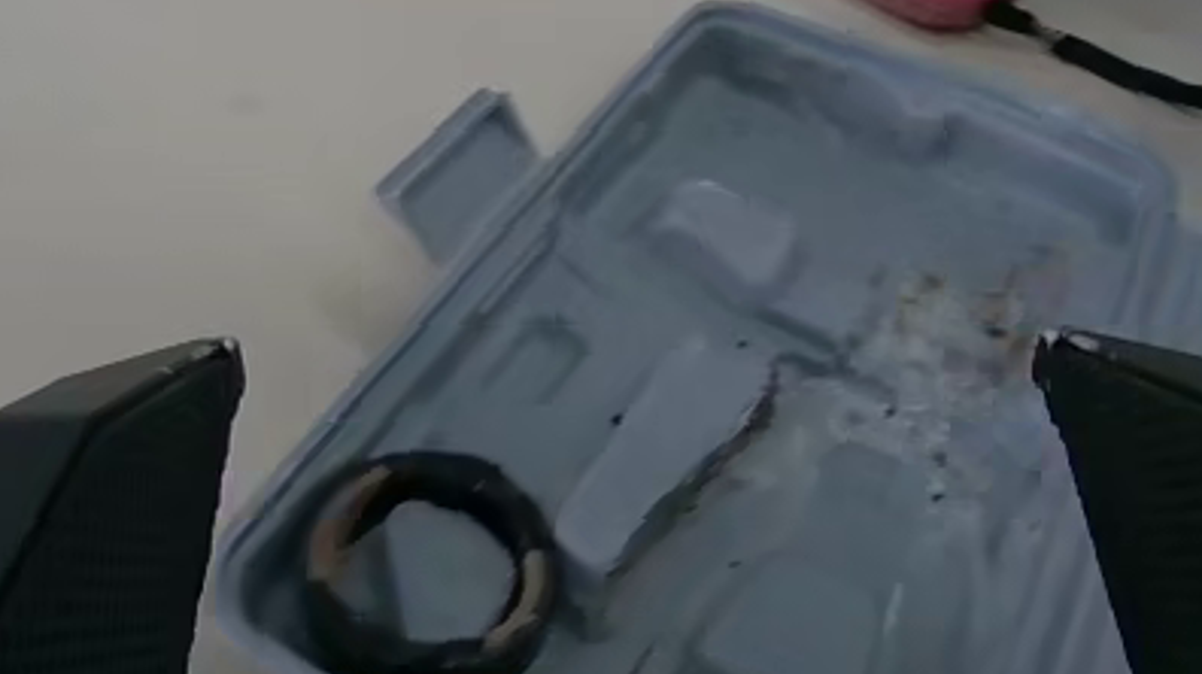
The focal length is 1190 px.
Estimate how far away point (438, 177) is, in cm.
24.2
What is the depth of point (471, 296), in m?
0.220
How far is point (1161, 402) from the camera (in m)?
0.084
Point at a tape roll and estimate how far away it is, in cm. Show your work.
Pixel: (432, 566)
Endpoints: (305, 572), (560, 572)
Span in pixels = 560 - 305 = 255 px
Actual span: about 4.0 cm
Depth = focal length * actual span / span in pixels = 1190 * 4.0 / 255 = 18.7 cm
